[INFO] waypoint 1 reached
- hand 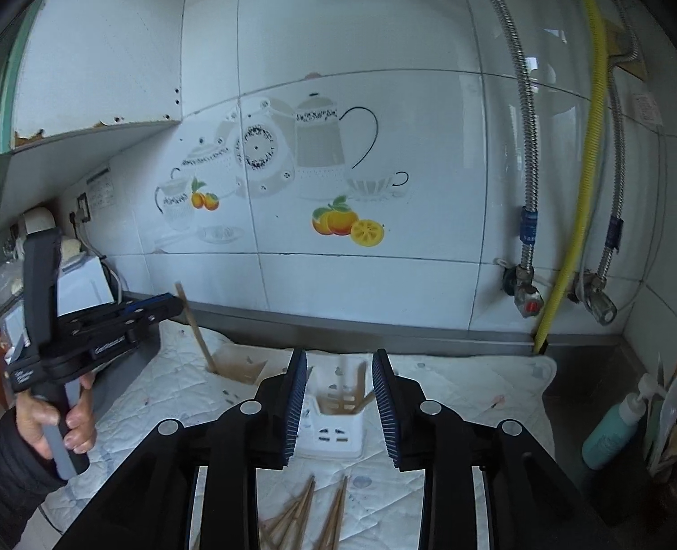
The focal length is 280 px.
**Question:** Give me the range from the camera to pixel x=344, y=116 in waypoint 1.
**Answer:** 0.309 m

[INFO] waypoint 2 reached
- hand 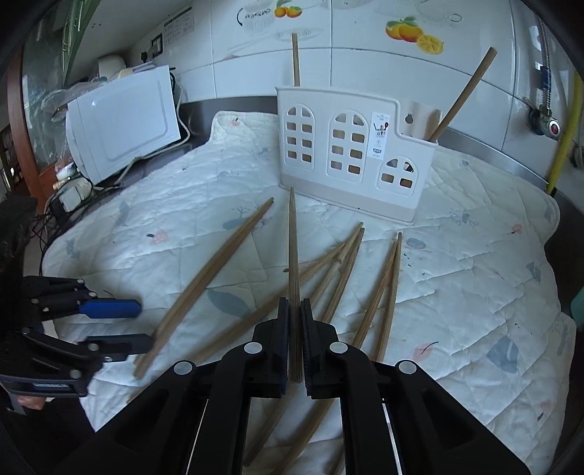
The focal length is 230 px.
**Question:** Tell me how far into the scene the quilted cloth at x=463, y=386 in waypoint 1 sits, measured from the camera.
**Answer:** 0.376 m

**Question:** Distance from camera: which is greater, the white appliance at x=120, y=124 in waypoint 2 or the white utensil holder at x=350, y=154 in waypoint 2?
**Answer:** the white appliance

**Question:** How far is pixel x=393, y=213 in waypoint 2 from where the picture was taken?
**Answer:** 0.249 m

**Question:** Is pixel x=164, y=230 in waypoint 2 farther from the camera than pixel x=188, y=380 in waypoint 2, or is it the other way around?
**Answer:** pixel x=164, y=230 in waypoint 2

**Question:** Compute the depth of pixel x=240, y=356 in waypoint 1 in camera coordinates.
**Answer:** 0.344 m

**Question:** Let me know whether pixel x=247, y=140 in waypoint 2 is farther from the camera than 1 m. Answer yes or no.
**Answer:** no

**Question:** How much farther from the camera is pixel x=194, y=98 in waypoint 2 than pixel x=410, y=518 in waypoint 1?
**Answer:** 0.299 m

